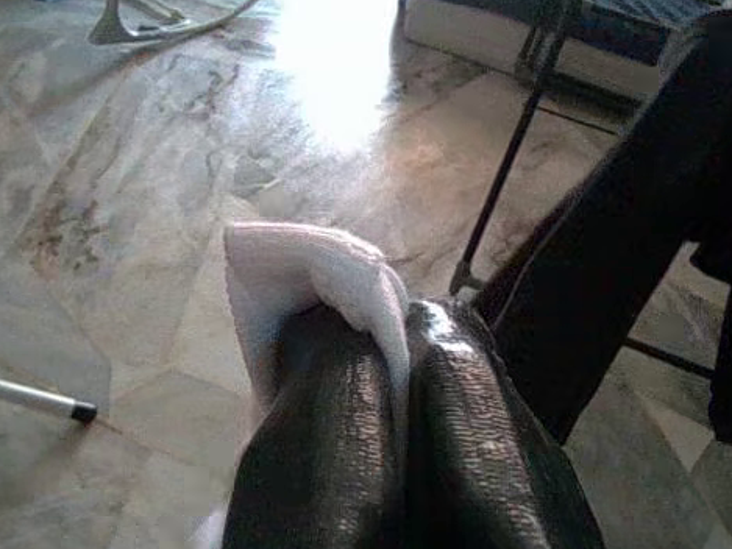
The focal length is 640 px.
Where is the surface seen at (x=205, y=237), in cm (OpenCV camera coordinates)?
(-26.0, -5.9, 103.5)

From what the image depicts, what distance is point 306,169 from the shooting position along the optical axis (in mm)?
1198

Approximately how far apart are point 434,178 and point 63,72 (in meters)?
0.760

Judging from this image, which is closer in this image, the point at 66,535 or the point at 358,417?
the point at 358,417

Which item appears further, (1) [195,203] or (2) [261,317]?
(1) [195,203]

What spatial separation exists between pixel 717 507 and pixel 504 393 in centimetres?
102.1

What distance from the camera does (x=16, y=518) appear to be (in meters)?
0.706

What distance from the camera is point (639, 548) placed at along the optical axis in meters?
0.841

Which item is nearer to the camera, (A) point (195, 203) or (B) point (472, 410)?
(B) point (472, 410)

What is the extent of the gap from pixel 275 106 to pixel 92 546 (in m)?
0.892

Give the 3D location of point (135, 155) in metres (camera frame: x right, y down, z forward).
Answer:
(-0.411, -0.213, 1.130)

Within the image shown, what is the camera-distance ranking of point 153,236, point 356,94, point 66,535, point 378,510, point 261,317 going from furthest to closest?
point 356,94, point 153,236, point 66,535, point 261,317, point 378,510

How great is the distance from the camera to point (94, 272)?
948 mm

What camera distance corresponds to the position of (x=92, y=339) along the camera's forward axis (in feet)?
2.875

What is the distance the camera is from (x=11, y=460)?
746mm

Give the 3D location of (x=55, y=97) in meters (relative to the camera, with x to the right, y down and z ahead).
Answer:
(-0.585, -0.334, 1.190)

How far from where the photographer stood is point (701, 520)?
0.891m

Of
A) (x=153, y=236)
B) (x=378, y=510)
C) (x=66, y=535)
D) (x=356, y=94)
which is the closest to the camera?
(x=378, y=510)

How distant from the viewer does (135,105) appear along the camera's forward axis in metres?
1.223

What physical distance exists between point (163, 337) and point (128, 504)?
0.790 ft

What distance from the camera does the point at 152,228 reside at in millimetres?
1026

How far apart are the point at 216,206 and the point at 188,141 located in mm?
181

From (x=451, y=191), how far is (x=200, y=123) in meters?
0.499
